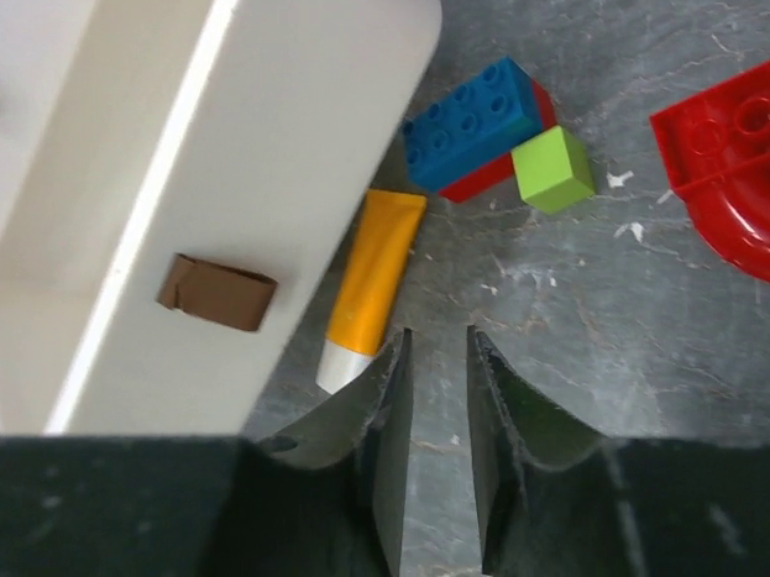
Query: I need the green brick at (550, 162) at the white cap at (344, 363). Do I move it left or right in the picture?
Result: left
Query: Would a finger opening of 0.05 m be too small for the green brick at (550, 162)? Write 1 for yes and 0 for no.
Result: 0
Query: Which way does the white cap at (344, 363) have to go in the picture to reach the green brick at (550, 162)? Up or down?
Result: up
